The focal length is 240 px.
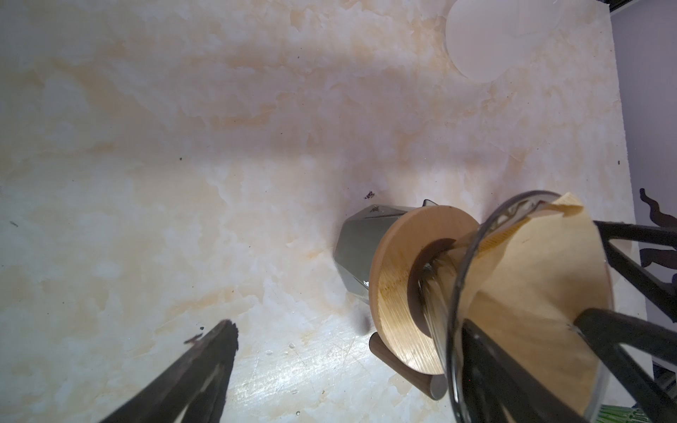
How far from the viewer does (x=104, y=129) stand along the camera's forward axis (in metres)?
0.179

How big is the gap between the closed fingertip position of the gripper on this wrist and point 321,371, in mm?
172

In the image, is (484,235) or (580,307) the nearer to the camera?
(484,235)

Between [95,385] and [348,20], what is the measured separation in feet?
1.220

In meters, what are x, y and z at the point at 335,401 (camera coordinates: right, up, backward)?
(-0.007, -0.186, -0.234)

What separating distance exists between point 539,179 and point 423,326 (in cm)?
34.6

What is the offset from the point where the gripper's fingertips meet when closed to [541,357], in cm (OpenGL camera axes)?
(10.3, -2.5, -2.7)

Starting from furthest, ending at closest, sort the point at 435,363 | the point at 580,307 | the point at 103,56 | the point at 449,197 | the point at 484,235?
the point at 449,197 > the point at 103,56 > the point at 435,363 > the point at 580,307 > the point at 484,235

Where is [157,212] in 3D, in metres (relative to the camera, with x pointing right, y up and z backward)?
(-0.149, -0.009, -0.189)

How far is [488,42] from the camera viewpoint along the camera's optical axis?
0.878ft

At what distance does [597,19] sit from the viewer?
1.466 feet

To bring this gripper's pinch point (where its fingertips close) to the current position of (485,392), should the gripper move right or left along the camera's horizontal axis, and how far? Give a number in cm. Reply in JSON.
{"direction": "right", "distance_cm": 4.8}

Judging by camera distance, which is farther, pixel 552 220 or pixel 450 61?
pixel 450 61

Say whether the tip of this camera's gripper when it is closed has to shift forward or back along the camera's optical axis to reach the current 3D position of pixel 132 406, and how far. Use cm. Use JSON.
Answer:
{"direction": "back", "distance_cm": 3.8}

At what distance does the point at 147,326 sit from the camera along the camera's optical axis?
0.601 feet

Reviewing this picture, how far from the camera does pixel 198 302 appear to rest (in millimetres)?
196

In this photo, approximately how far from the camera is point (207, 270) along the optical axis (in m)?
0.199

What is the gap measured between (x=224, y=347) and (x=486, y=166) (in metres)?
0.348

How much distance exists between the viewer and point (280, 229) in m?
0.222

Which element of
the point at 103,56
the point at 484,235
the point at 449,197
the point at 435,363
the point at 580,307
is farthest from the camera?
the point at 449,197

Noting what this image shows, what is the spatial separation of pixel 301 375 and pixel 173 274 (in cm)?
14.3

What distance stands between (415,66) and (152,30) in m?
0.263

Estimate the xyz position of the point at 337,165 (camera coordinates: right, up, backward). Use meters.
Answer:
(-0.006, 0.034, -0.245)

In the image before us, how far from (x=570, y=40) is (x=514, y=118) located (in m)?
0.218

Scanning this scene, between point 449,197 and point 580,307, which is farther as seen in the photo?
point 449,197

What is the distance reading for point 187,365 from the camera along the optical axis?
6.8 centimetres

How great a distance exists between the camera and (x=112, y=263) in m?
0.177
